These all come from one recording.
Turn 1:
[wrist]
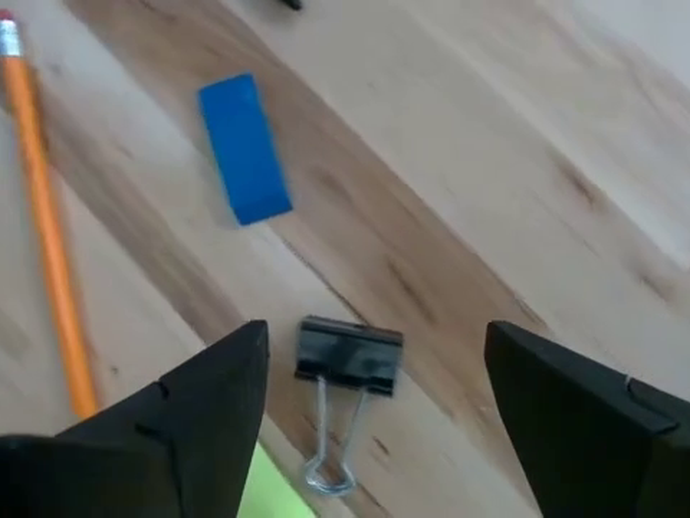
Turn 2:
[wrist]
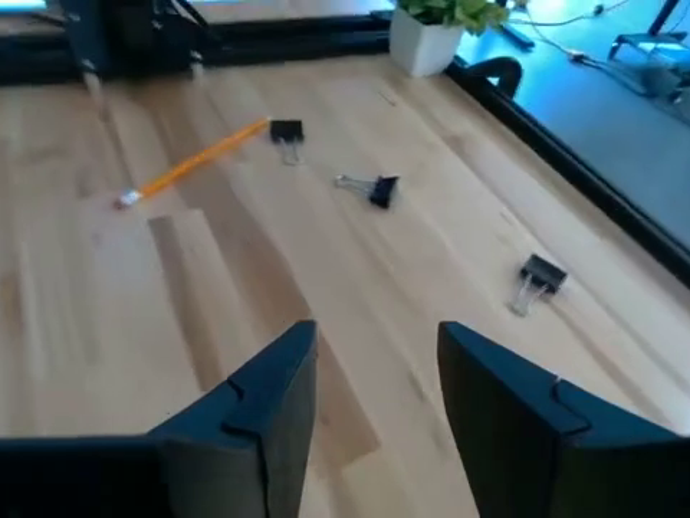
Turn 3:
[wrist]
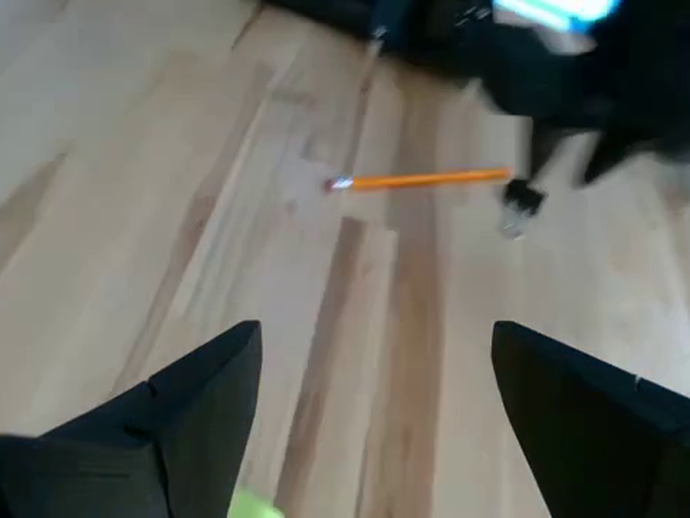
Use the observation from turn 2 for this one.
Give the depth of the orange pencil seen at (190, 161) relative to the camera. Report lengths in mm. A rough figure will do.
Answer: 417 millimeters
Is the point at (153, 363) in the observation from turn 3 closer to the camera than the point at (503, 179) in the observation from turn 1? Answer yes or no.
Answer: no
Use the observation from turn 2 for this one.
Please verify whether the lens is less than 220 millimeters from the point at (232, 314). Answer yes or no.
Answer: no
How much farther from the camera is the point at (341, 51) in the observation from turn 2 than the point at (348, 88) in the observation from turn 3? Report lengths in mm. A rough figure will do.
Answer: 171 millimeters
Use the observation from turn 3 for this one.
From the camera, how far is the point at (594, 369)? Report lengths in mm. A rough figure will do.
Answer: 79 millimeters
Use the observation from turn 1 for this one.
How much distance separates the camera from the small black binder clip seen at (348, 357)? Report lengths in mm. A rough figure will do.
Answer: 146 millimeters
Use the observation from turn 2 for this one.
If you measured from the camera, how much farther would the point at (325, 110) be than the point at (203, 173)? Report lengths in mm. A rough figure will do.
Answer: 100 millimeters
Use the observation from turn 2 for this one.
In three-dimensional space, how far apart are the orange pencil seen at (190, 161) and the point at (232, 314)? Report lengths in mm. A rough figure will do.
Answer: 169 millimeters
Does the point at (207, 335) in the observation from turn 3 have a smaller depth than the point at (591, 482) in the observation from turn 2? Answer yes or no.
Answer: no
